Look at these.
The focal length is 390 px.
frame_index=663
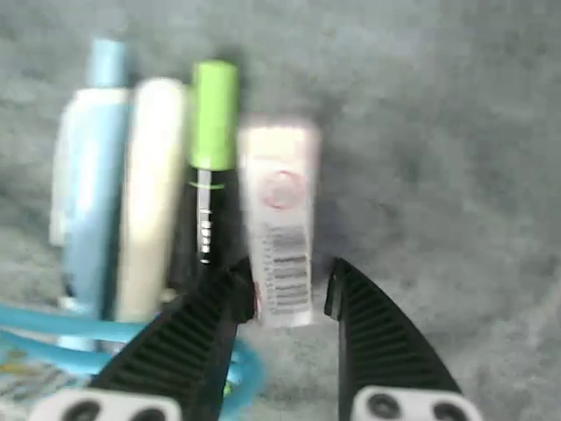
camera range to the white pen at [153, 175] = 105 millimetres
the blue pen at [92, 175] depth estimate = 106 millimetres
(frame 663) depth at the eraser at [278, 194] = 99 millimetres
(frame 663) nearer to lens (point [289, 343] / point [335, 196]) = Point [335, 196]
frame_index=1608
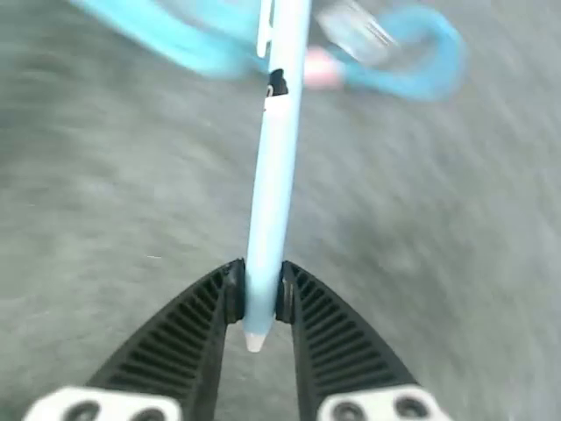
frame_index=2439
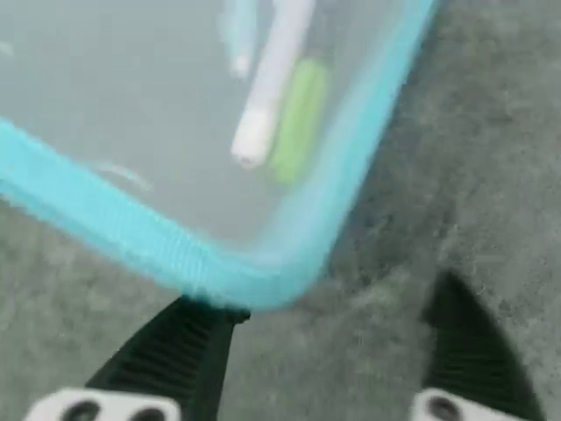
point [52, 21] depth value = 147 millimetres
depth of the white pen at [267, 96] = 161 millimetres
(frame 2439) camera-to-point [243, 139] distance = 161 millimetres
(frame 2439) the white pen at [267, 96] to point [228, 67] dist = 19 millimetres
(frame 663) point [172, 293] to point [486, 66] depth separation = 27 millimetres
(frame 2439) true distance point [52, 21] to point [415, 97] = 158 millimetres
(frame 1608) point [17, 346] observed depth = 204 millimetres
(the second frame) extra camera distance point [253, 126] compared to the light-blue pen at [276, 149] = 108 millimetres
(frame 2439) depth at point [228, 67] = 158 millimetres
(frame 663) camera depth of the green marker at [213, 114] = 98 millimetres
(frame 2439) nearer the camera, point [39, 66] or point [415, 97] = Point [39, 66]
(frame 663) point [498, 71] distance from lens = 100 millimetres
